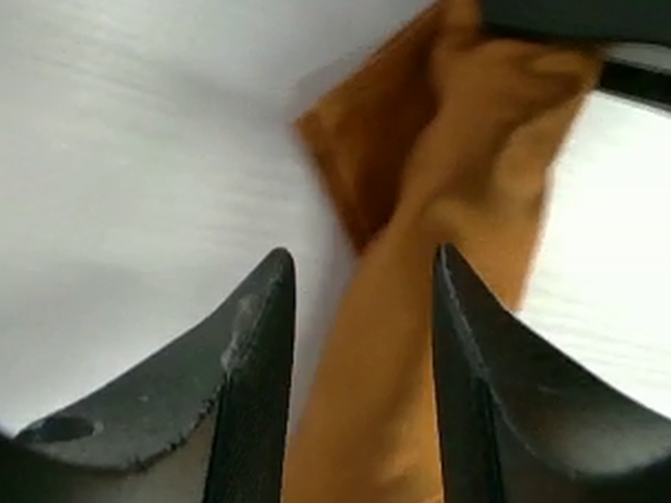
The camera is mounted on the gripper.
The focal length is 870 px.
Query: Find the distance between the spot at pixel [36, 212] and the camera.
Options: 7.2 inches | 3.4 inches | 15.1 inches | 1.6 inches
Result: 7.2 inches
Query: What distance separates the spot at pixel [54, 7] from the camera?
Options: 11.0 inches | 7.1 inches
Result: 7.1 inches
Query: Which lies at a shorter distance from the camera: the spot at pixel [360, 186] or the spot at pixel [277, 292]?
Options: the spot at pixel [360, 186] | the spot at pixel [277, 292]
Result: the spot at pixel [277, 292]
